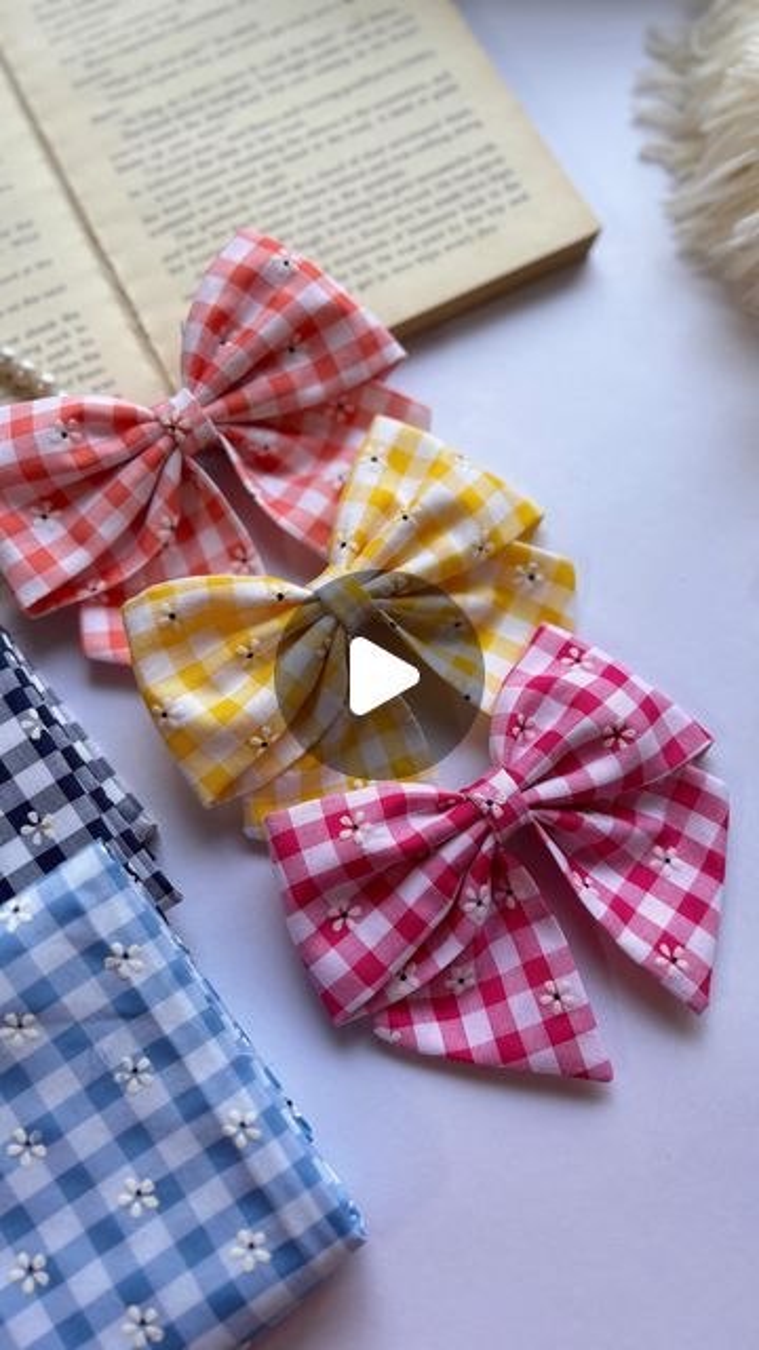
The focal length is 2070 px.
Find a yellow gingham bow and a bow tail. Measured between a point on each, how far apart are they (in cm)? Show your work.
Yellow gingham bow: pixel (306, 629), depth ≈ 53.7 cm
Bow tail: pixel (504, 994), depth ≈ 51.7 cm
Offset in the image plane ≈ 10.4 cm
Depth offset = 53.7 − 51.7 = 2.0 cm
Straight-line distance = √(offset in the image plane² + depth offset²) = √(10.4² + 2.0²) = 10.6 cm
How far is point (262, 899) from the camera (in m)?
0.53
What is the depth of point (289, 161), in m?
0.61
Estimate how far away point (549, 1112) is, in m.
0.51
